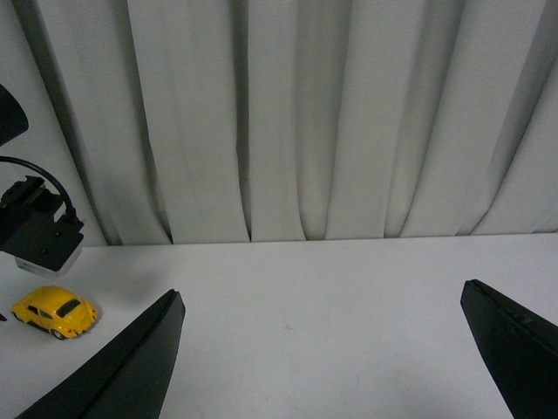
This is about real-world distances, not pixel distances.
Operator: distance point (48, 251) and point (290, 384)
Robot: Approximately 26.1 cm.
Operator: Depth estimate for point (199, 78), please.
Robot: Approximately 40.3 cm.
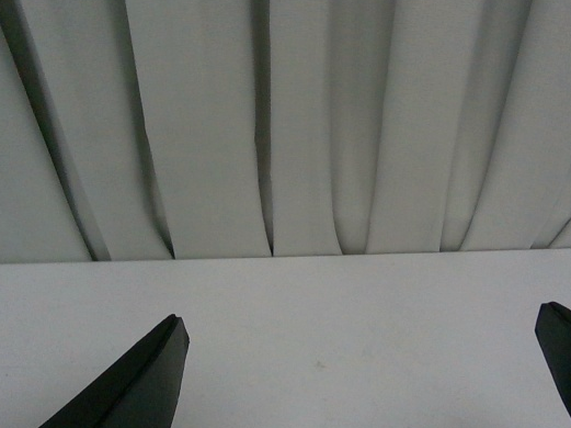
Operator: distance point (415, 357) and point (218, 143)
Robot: Approximately 29.6 cm.
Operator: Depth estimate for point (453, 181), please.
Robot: Approximately 51.6 cm.
